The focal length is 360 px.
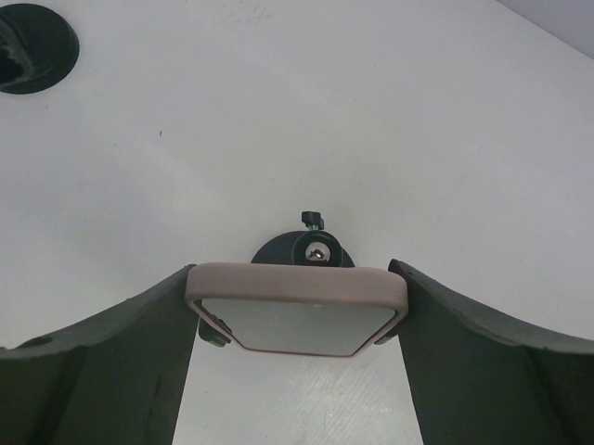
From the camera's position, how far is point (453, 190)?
40.2cm

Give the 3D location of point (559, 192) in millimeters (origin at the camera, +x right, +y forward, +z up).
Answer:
(299, 411, 40)

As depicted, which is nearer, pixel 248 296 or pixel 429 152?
pixel 248 296

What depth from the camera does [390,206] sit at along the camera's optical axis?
0.39m

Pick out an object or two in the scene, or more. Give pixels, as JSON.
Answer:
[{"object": "black phone stand", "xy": [310, 251]}]

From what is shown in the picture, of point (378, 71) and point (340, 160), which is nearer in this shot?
point (340, 160)

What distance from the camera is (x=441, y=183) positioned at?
40.4 centimetres

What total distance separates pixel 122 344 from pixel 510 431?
84mm

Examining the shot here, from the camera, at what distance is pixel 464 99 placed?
437 mm

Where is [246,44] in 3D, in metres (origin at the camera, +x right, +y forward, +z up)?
(-0.063, 0.436, 0.221)

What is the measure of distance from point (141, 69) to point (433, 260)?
391 millimetres

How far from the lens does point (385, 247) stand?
14.88 inches

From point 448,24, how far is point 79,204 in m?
0.49

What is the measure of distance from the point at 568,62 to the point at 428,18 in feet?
0.62

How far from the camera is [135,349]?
90mm

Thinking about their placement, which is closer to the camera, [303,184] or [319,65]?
[303,184]

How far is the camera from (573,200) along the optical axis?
0.41 meters

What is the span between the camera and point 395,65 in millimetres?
443
